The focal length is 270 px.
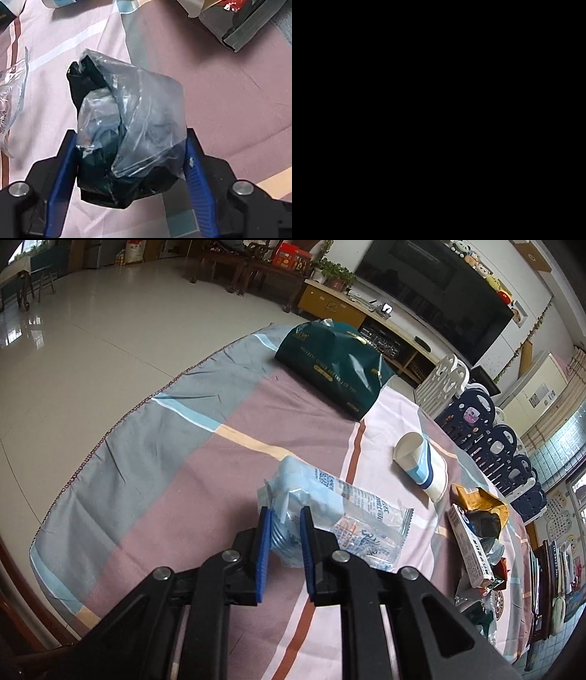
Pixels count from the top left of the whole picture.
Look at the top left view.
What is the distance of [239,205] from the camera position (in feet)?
0.25

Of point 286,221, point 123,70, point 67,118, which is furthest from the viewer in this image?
point 67,118

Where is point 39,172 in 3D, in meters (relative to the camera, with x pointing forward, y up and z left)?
(0.089, -0.020, 0.036)

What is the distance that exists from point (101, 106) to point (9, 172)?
0.544 ft

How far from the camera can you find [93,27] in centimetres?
26.5

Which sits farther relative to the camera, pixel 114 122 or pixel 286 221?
pixel 114 122

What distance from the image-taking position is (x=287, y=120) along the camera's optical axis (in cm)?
16.2

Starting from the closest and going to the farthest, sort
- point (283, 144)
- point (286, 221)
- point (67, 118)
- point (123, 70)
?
point (286, 221) → point (123, 70) → point (283, 144) → point (67, 118)

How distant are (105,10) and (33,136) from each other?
0.15m

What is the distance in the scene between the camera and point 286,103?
16.6cm

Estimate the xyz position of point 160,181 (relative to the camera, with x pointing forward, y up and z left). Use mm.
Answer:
(112, -26, -6)

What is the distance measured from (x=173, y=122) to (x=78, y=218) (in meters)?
0.10

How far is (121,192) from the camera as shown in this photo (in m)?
0.11

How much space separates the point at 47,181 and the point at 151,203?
99mm

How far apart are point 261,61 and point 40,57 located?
22.1cm

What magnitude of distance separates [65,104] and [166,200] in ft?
0.41

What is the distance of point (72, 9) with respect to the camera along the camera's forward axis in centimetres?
29.6

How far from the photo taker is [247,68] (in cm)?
18.8

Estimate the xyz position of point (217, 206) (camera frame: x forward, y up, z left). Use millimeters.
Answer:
(76, -26, -21)

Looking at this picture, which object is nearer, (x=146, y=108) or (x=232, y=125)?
(x=146, y=108)

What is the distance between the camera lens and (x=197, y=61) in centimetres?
20.6

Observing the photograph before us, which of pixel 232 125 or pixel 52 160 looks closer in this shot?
pixel 52 160

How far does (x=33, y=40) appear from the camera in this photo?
29.7 cm
